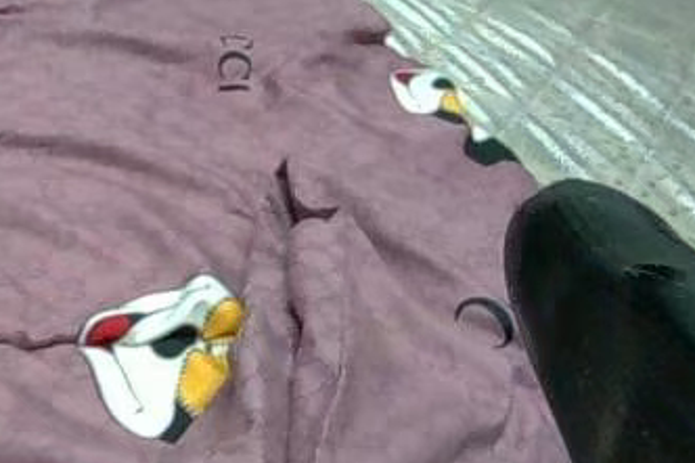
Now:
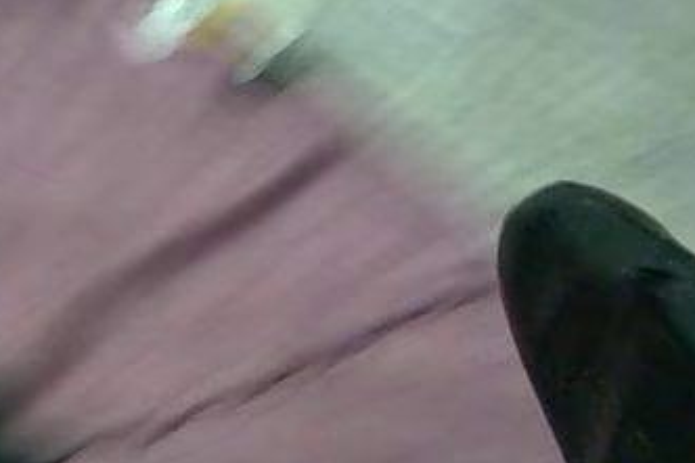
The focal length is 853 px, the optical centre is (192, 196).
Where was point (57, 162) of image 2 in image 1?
[363, 171]
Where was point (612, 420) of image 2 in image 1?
on the gripper
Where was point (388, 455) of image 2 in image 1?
hidden
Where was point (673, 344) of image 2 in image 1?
on the gripper
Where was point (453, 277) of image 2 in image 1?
hidden
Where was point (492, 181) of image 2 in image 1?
hidden
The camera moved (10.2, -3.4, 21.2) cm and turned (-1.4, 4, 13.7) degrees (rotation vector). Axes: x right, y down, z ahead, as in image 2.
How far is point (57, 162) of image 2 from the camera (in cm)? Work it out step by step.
Same point in image 1: (363, 171)
Lens distortion: small
Without the rotation = (363, 171) rotated by (1.4, -4, -13.7) degrees = (289, 118)
Shift in x = 289 - 57 = 232 px
Pixels from centre = 289 - 192 = 97 px
Depth = (focal length * move right - pixels from centre * move ahead) / shift = (853 * 10.2 - 97 * 21.2) / 232 = (8700.6 - 2056.4) / 232 = 6644.2 / 232 = 28.6 cm
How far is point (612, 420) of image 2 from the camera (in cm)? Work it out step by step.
Same point in image 1: it moves with the camera, so can't triangulate
Depth: about 7.8 cm
